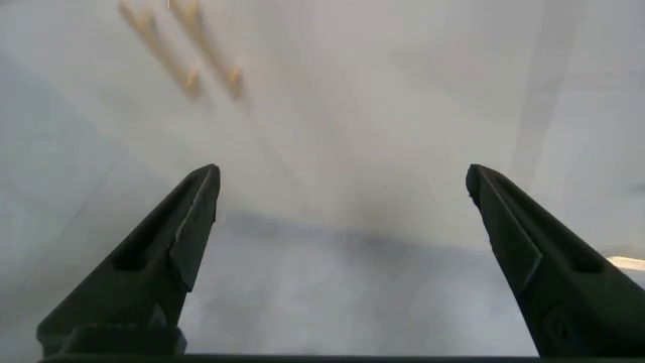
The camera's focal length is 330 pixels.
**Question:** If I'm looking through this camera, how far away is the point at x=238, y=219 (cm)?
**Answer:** 107.8 cm

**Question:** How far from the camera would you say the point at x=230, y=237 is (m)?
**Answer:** 1.049 m

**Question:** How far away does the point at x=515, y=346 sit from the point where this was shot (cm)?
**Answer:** 66.0 cm

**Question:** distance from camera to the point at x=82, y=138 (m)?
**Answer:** 0.721 m

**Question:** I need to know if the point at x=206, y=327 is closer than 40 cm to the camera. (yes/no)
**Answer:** no

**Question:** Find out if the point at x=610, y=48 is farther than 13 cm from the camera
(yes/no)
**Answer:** yes

